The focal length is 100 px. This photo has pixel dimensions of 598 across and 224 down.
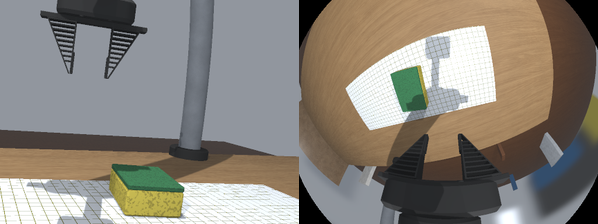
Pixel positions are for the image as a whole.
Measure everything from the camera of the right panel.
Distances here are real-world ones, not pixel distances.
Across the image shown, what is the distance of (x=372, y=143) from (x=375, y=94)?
0.961 feet

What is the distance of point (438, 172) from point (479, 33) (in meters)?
2.126

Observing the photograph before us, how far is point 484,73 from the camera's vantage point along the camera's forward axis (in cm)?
22.6

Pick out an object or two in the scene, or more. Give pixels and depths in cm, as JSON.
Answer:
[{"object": "sponge", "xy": [410, 88], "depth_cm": 21.1}]

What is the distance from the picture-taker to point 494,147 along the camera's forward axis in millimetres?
1329

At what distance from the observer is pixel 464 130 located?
1.068ft

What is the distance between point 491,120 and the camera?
0.304 meters

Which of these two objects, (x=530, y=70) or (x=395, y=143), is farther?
(x=395, y=143)

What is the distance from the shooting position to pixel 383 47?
18.2cm

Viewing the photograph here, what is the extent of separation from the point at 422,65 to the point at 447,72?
64 millimetres

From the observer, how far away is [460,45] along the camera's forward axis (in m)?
0.192

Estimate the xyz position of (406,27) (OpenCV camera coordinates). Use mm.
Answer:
(-98, -199, 162)

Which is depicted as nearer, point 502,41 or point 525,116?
point 502,41

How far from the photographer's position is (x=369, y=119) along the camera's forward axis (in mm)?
303

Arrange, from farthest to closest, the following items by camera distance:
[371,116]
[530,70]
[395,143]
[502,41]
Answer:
[395,143], [371,116], [530,70], [502,41]

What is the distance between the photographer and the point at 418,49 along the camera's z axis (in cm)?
19.5

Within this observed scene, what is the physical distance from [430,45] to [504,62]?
0.187 meters

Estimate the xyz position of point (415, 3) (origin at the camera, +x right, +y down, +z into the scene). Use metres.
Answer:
(-0.079, -0.255, 0.128)
